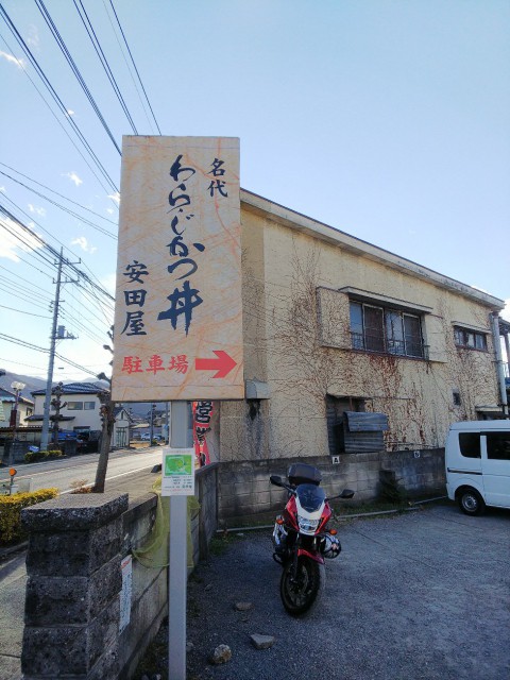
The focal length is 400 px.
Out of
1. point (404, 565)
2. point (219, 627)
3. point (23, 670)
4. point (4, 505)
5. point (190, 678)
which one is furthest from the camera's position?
point (4, 505)

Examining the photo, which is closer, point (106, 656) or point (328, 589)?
point (106, 656)

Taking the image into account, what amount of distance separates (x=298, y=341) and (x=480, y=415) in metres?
9.38

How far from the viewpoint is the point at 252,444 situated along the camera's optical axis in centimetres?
873

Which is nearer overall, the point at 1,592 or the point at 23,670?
the point at 23,670

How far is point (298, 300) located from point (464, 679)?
796 centimetres

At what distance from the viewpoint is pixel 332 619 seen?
13.4 feet

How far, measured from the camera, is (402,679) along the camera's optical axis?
3.10 m

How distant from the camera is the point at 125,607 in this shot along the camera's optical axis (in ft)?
9.29

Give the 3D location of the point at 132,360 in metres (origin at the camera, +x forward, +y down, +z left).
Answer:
(3.42, 0.18, 1.05)

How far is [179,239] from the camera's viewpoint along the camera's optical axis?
3682mm

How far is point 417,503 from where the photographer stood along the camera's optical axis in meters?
9.75

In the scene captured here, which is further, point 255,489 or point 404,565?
point 255,489

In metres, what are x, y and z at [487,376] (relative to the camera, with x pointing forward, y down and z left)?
(15.39, 1.41, -8.94)

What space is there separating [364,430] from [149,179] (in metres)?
8.09

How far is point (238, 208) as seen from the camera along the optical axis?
3.86 meters

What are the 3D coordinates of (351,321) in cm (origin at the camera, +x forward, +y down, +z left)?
(1162, -54, -280)

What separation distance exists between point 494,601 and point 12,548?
22.9 ft

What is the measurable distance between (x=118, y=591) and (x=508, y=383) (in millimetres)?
19511

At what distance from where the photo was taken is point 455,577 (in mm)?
5211

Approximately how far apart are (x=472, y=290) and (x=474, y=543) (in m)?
10.9

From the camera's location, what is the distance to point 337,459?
8922 millimetres

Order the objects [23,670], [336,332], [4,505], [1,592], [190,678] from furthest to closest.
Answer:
[336,332]
[4,505]
[1,592]
[190,678]
[23,670]
